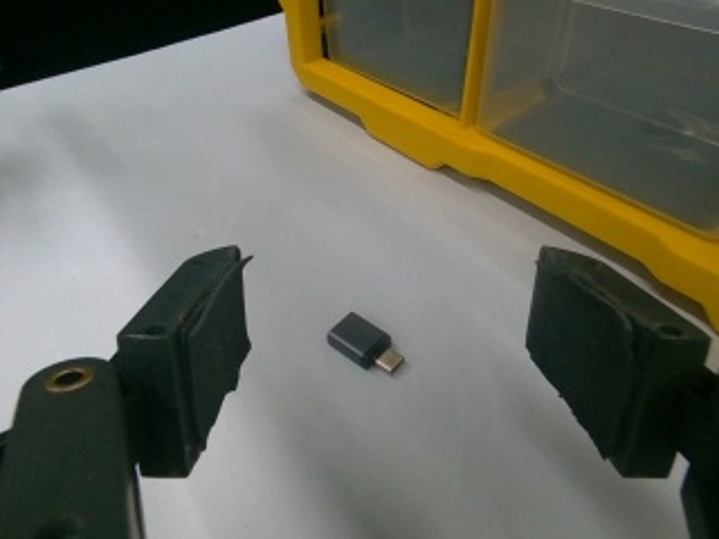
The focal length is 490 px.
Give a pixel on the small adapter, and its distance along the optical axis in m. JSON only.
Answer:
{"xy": [365, 342], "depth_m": 0.171}

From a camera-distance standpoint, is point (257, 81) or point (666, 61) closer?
point (666, 61)

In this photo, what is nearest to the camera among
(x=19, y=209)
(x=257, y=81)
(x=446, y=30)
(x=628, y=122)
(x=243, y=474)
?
(x=243, y=474)

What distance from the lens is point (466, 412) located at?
15.8cm

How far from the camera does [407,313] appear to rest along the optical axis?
0.19 m

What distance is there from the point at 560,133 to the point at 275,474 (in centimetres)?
16.7

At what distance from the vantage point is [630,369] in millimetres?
76

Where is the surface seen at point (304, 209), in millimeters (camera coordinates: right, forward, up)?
(-27, 235, 29)

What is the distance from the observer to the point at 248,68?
35.7 centimetres

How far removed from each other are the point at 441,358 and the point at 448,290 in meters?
0.03

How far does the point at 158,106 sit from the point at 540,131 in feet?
0.79

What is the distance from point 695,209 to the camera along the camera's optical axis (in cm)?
17.2

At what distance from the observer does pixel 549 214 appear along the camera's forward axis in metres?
0.23

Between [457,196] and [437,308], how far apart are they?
74 mm

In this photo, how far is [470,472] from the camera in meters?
0.14

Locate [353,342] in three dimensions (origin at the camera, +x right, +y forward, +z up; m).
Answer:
(-0.002, 0.171, -0.026)

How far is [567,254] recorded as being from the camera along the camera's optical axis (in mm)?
103

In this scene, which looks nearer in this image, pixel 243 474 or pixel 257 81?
pixel 243 474
